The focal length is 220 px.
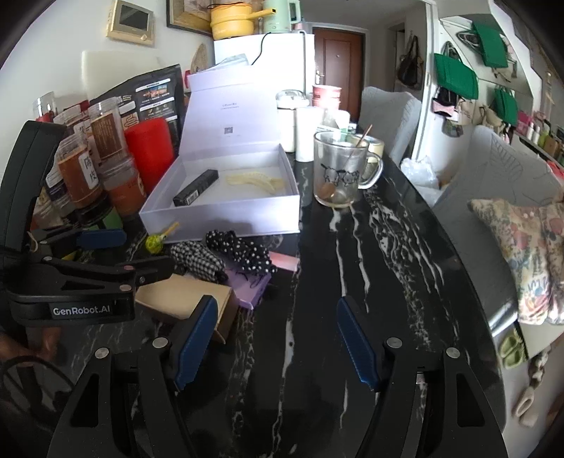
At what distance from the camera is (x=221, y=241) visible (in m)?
0.24

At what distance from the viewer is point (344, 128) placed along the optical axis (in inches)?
19.30

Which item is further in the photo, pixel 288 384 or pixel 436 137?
pixel 436 137

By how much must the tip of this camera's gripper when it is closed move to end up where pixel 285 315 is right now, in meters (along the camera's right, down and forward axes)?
(0.007, 0.040, 0.082)

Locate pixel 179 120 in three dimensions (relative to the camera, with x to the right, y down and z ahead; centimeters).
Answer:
(-23.8, -29.2, 43.3)

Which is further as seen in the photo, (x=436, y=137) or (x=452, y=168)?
(x=452, y=168)

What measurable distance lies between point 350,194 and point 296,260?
0.508 ft

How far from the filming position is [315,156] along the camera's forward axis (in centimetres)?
30.7

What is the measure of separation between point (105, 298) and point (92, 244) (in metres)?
0.12

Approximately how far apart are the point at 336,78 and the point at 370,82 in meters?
0.63

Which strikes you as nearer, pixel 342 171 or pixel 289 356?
pixel 289 356

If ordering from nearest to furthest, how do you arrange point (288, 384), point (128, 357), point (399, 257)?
point (128, 357), point (288, 384), point (399, 257)

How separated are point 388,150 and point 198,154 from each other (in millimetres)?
559

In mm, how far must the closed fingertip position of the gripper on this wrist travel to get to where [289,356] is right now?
86

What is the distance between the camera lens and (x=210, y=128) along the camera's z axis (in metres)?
0.43

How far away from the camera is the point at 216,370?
168mm

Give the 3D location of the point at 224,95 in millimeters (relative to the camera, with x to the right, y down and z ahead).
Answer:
(-135, -368, 451)

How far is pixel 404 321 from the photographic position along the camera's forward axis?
0.637 ft

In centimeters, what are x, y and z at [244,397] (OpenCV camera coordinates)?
(-2.8, 13.5, 15.0)

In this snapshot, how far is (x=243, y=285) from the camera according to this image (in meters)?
0.22

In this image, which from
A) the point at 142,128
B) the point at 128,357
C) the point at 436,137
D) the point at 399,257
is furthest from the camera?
the point at 436,137

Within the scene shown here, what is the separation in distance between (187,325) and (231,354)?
0.386ft

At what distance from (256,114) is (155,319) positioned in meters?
0.45

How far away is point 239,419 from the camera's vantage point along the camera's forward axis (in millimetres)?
134

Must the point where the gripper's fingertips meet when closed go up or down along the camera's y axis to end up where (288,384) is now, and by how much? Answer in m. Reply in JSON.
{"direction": "down", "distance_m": 0.089}

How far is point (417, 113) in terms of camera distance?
1.529 feet

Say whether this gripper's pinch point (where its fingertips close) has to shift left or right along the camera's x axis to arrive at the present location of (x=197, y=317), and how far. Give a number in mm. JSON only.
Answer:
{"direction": "left", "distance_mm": 38}
